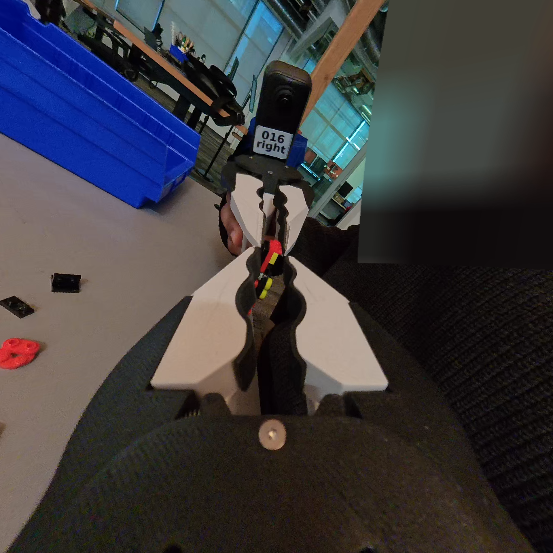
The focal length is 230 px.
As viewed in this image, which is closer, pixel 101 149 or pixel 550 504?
pixel 550 504

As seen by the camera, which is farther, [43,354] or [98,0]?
[98,0]

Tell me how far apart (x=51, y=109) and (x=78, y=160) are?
0.166 ft

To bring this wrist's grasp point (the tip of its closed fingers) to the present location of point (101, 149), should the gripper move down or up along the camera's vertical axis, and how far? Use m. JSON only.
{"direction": "up", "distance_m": 0.136}

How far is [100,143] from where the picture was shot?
0.889 ft

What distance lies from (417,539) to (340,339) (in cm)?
4.5

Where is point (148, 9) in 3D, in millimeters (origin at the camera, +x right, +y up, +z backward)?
(-2564, 5343, -4635)

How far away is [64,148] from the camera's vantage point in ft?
0.900

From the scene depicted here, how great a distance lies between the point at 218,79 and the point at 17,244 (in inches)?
63.18

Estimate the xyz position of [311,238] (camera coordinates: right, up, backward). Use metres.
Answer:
(0.055, 0.061, -0.368)

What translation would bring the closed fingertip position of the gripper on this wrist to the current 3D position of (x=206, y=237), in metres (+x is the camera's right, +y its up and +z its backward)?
(-0.118, 0.051, -0.236)

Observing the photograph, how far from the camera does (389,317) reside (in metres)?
0.212

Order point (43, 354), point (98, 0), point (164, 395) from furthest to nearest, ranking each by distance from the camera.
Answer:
point (98, 0) → point (43, 354) → point (164, 395)

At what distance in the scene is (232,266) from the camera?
11.5 centimetres

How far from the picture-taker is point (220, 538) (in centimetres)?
3.8

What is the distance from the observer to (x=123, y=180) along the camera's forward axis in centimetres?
29.8

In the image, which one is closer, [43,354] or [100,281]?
[43,354]

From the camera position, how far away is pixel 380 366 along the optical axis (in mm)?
69

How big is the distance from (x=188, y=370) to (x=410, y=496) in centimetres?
5.7

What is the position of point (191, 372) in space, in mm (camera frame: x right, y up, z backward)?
(-24, -28, -67)

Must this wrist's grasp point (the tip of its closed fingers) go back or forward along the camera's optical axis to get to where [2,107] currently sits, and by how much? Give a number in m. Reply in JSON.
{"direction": "forward", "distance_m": 0.096}

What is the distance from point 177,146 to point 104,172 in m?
0.198

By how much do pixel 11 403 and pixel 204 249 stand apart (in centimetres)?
26.0

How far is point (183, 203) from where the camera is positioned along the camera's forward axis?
1.408 ft

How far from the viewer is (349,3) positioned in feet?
9.195

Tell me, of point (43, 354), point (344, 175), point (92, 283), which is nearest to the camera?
point (43, 354)

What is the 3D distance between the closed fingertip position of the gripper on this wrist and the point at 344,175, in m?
4.046
